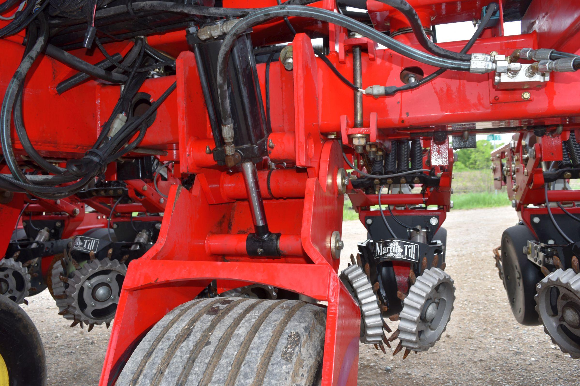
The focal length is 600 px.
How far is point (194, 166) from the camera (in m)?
1.732
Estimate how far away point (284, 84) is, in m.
1.821
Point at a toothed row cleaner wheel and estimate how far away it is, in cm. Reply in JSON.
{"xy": [426, 310], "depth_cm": 211.6}
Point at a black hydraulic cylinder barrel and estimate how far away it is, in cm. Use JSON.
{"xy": [238, 95], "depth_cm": 165.5}
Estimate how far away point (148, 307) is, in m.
1.635
